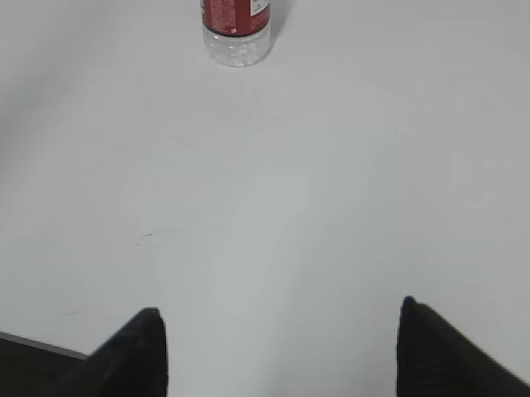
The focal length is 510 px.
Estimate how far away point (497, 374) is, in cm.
8.6
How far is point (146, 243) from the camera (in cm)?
36.5
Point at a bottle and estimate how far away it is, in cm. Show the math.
Pixel: (237, 25)
Opposite edges: (204, 33), (270, 33)
Size in pixels = 270 - 204 = 66 px
Real size: about 6.0 cm
Distance = focal length * real size / size in pixels = 510 * 6.0 / 66 = 46.4 cm
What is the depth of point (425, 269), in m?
0.358
